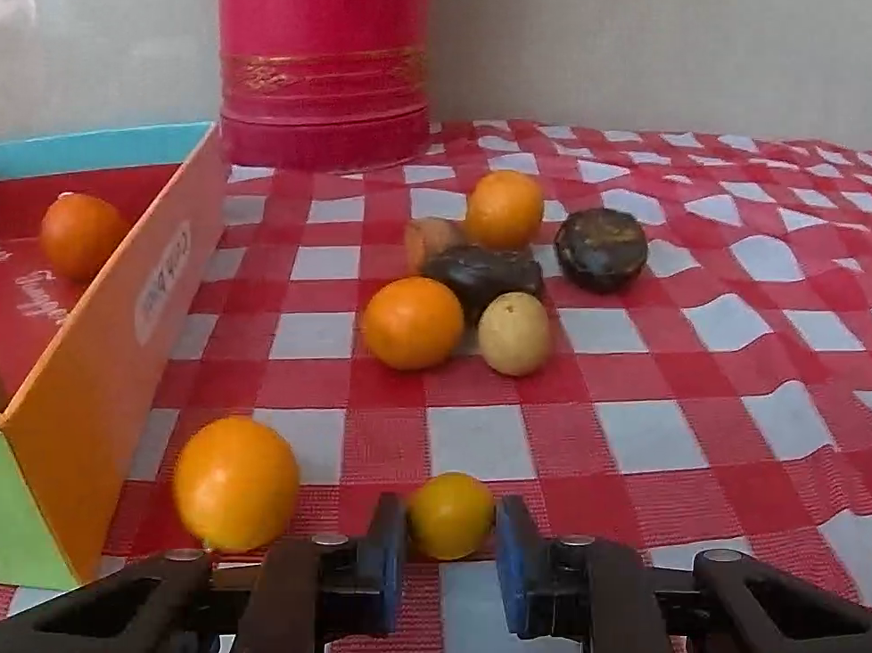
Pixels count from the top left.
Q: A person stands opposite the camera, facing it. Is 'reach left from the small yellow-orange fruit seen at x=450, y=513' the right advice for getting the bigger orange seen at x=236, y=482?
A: No
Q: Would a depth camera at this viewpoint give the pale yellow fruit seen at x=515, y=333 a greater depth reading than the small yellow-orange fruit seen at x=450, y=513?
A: Yes
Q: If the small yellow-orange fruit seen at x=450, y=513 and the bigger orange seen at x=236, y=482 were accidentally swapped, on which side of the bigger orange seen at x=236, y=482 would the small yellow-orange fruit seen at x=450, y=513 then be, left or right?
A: Left
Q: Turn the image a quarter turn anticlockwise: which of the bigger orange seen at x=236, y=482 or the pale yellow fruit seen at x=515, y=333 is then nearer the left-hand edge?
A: The pale yellow fruit
